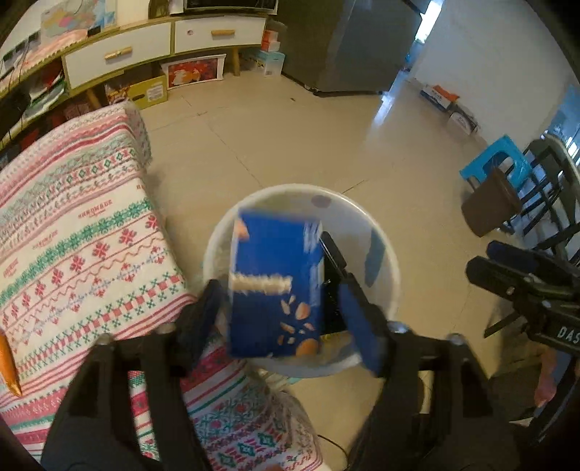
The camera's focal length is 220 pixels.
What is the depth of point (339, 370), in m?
0.147
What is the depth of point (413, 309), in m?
0.520
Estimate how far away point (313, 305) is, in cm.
11.5
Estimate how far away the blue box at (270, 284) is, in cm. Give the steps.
Actual size ~ 4.9 cm
Edge pixels: (228, 283), (320, 286)
Size in pixels = sqrt((320 - 228)**2 + (286 - 283)**2) = 92 px
Depth = focal length * actual size / size in pixels = 220 * 4.9 / 92 = 11.7 cm
